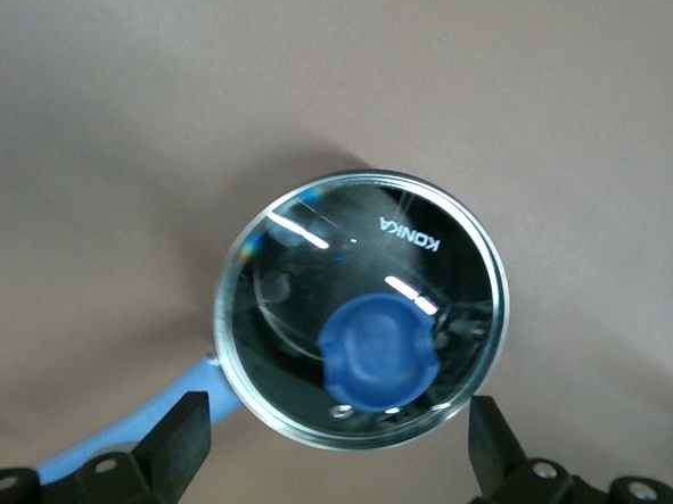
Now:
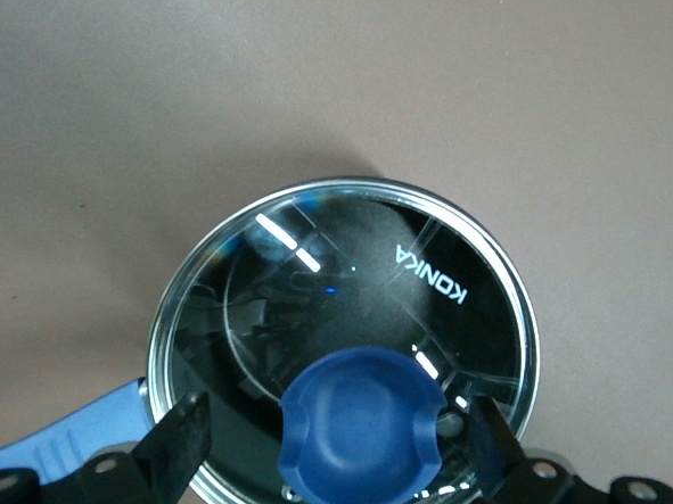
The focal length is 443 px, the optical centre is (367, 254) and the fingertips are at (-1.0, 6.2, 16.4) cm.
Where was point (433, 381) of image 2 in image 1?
[422, 313]
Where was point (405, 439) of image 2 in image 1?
[411, 353]
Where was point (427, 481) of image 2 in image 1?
[430, 381]
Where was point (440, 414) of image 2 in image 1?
[433, 332]
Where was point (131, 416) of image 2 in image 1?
[212, 382]
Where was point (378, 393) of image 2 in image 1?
[386, 324]
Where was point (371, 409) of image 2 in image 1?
[384, 336]
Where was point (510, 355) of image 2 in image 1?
[485, 285]
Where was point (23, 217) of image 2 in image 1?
[83, 249]
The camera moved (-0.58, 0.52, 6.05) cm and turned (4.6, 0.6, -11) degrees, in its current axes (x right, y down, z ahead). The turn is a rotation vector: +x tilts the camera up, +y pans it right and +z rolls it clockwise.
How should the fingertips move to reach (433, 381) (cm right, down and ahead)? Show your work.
In image 1: (422, 313)
Lens distortion: small
Without the rotation = (422, 313) rotated by (-4.6, -0.6, 11) degrees = (402, 359)
Disparity in x = 402 − 433 = -31 px
Pixels from centre = 402 − 367 = 35 px
Depth = (focal length × move right − pixels from centre × move ahead) ÷ disparity = (443 × (-0.58) − 35 × 6.05) ÷ (-31) = (-256.94 − 211.75) ÷ (-31) = -468.69 ÷ (-31) = 15.1 cm
Right of the camera = (x − centre x) × depth ÷ focal length = (433 − 367) × 15.1 ÷ 443 = 2.2 cm
Down from the camera = (y − centre y) × depth ÷ focal length = (381 − 254) × 15.1 ÷ 443 = 4.3 cm
From the fingertips = (right, down, depth) − fingertips = (2.2, 4.3, 15.1) − (-1.0, 6.2, 16.4) = (3.2, -1.9, -1.3) cm
Would the fingertips close on that exact spot? no
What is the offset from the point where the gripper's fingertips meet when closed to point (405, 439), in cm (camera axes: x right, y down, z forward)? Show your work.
In image 1: (411, 353)
Lens distortion: small
Without the rotation = (411, 353) rotated by (-4.6, -0.6, 11) degrees = (384, 397)
Disparity in y = 397 − 439 = -42 px
Pixels from centre = 397 − 254 = 143 px
Depth = (focal length × move down − pixels from centre × move ahead) ÷ disparity = (443 × 0.52 − 143 × 6.05) ÷ (-42) = (230.36 − 865.15) ÷ (-42) = -634.79 ÷ (-42) = 15.1 cm
Right of the camera = (x − centre x) × depth ÷ focal length = (405 − 367) × 15.1 ÷ 443 = 1.3 cm
Down from the camera = (y − centre y) × depth ÷ focal length = (439 − 254) × 15.1 ÷ 443 = 6.3 cm
From the fingertips = (right, down, depth) − fingertips = (1.3, 6.3, 15.1) − (-1.0, 6.2, 16.4) = (2.3, 0.1, -1.3) cm
Would the fingertips close on that exact spot? maybe
